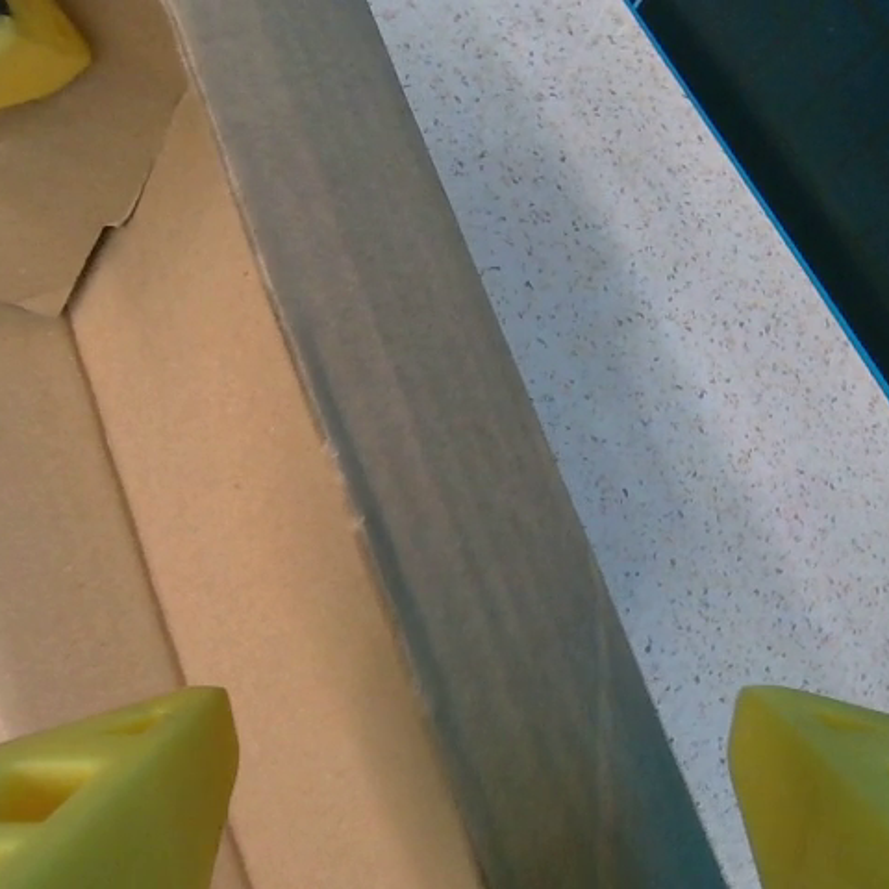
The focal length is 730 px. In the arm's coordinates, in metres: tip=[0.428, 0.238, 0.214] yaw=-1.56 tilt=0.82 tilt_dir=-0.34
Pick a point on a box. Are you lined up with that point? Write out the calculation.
Box: pixel (326, 388)
Spot straight below the gripper: (482, 721)
Error right in the picture: about -0.025 m
Error up in the picture: about 0.038 m
Picture right, in the arm's axes = (cos(yaw), sin(yaw)) = (cos(-1.56), sin(-1.56)) = (0.011, -1.000)
Picture up, in the arm's axes = (-sin(yaw), cos(yaw)) = (1.000, 0.011)
Move = error right * picture right + error up * picture up = -0.025 * (0.011, -1.000) + 0.038 * (1.000, 0.011) = (0.038, 0.025) m
Goal = tip + move = (0.428, 0.238) + (0.038, 0.025) = (0.466, 0.263) m
Distance to move = sqrt(0.038^2 + 0.025^2) = 0.045 m
Lined up (within 0.02 m)? 0.045 >= 0.02, so no
